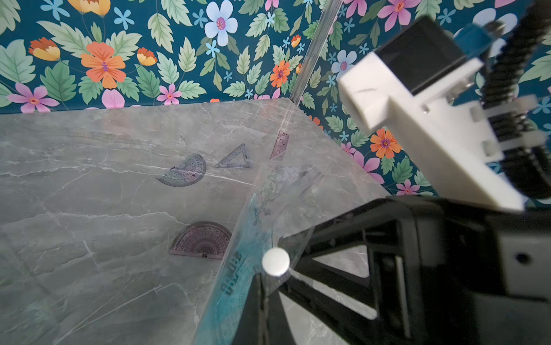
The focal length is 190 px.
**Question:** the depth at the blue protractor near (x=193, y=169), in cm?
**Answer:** 38.6

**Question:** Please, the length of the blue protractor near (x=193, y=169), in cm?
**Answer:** 8.4

